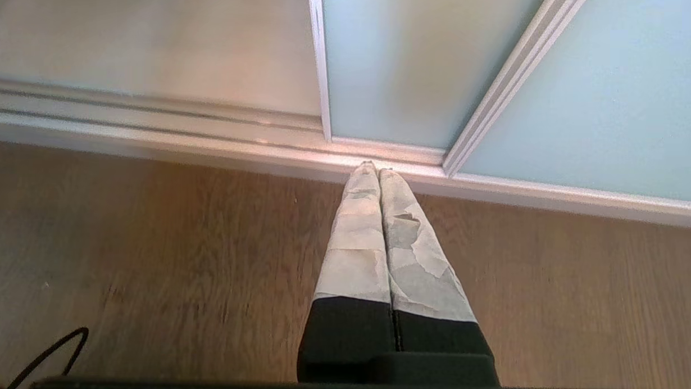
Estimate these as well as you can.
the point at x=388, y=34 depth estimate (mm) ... 407
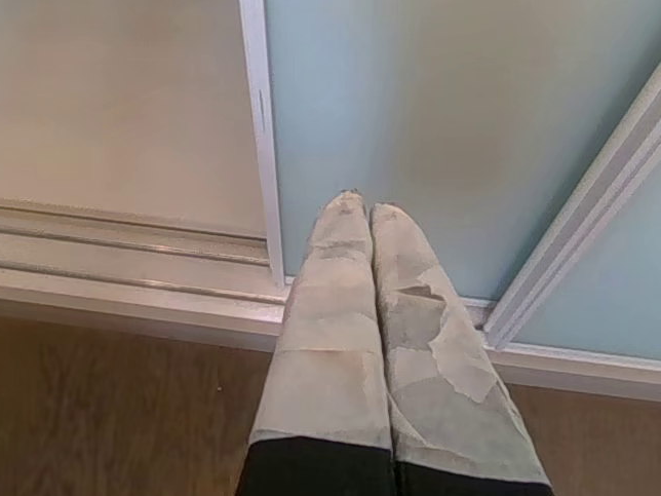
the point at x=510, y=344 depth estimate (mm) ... 651
